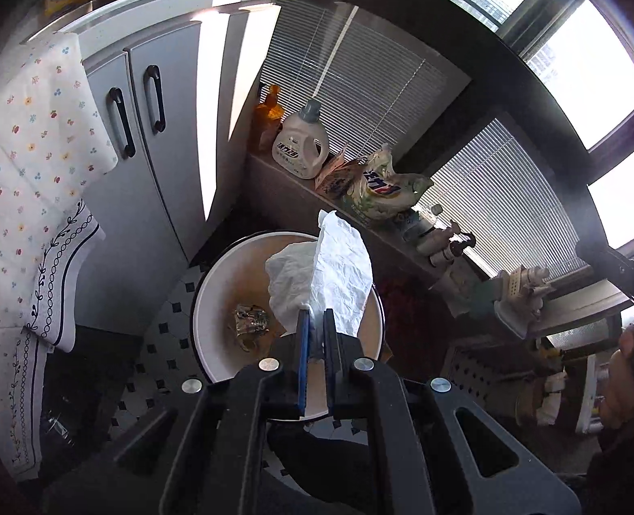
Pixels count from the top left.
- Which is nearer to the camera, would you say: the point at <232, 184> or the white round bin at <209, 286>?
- the white round bin at <209, 286>
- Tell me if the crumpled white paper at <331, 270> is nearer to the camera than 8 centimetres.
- no
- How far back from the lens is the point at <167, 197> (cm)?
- 45.6 centimetres
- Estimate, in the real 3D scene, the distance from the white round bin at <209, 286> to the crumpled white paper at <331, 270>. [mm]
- 189 millimetres
